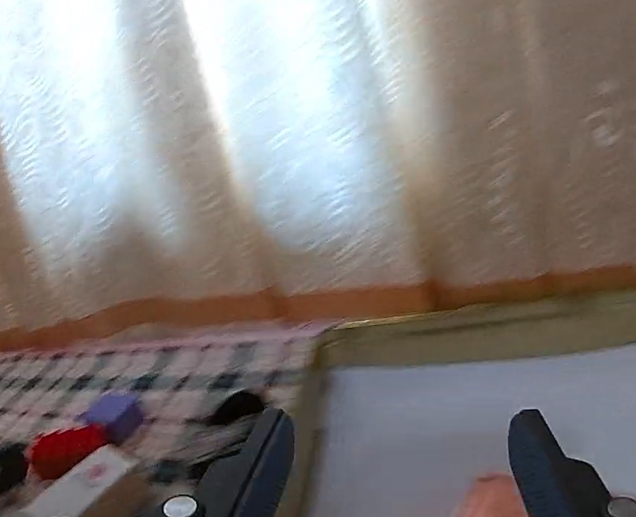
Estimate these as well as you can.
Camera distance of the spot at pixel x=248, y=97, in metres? 0.37
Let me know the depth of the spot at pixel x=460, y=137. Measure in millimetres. 347
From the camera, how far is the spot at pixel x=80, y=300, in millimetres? 474
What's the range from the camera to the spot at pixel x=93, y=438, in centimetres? 27
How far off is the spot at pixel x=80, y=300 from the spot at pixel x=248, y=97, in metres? 0.30
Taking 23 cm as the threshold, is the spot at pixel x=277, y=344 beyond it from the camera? yes
